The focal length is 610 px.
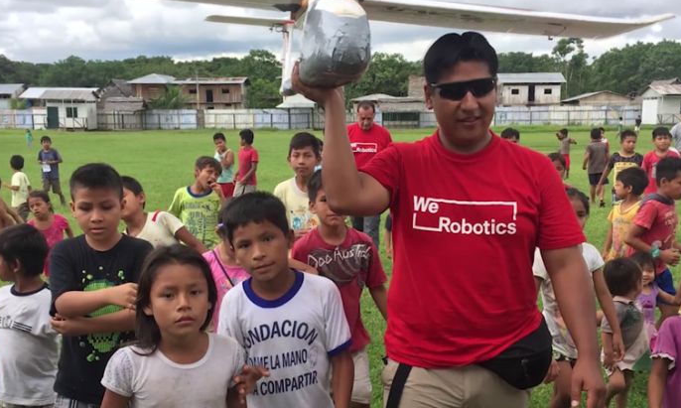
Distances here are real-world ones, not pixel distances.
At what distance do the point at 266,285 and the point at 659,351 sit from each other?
197 centimetres

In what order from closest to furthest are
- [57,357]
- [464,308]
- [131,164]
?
[464,308], [57,357], [131,164]

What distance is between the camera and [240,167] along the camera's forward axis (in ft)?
37.3

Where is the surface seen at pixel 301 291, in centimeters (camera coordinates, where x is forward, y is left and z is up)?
(274, 18, -39)

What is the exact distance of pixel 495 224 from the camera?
2.07 meters

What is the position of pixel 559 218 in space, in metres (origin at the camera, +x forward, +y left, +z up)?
(2.16, -0.79, -0.05)

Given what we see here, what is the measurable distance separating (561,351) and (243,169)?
8179mm

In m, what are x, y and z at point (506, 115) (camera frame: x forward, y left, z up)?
(56.46, -15.59, 8.28)

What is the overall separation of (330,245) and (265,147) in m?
29.6

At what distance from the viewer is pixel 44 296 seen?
3.28 metres

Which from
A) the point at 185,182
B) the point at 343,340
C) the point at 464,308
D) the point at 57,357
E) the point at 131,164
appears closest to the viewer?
the point at 464,308

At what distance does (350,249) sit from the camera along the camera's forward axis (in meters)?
3.54

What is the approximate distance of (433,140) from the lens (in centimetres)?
226

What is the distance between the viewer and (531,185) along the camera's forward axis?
7.03 ft

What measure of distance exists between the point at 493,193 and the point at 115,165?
2384 centimetres

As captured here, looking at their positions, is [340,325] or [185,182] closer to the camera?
[340,325]

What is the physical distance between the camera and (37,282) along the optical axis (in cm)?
335

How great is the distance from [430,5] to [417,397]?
6513 millimetres

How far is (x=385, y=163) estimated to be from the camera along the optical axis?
7.21 ft

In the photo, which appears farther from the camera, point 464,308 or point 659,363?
point 659,363

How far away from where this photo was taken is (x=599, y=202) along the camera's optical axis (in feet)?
43.5

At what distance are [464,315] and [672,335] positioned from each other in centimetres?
156

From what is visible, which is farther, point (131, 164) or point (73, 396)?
point (131, 164)
